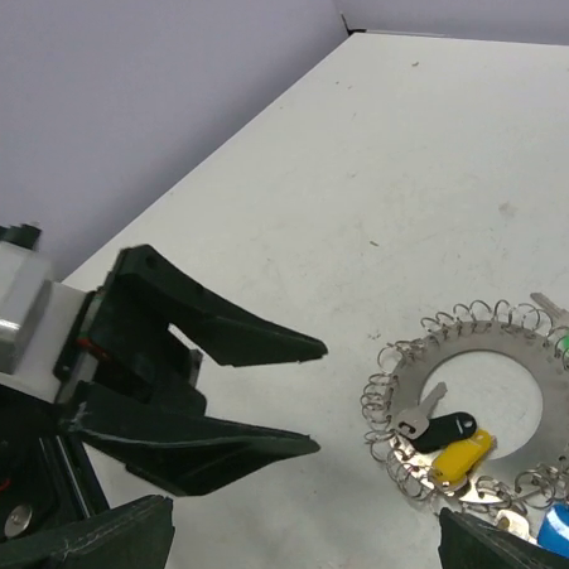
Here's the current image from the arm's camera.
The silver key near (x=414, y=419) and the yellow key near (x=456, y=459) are 4.3 cm apart.
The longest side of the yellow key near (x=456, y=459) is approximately 4.5 cm.
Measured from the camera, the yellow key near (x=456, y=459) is 31.9 cm away.
